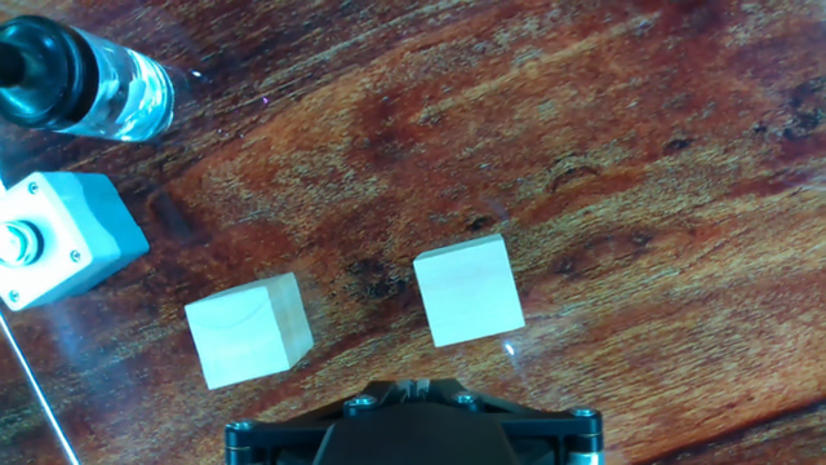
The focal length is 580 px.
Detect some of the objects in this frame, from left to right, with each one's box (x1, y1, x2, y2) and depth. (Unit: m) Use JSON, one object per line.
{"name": "clear bottle black cap", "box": [0, 16, 99, 130], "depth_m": 0.324}
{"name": "white wooden cube", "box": [186, 273, 314, 389], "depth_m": 0.383}
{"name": "white wooden cube", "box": [413, 235, 525, 347], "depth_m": 0.370}

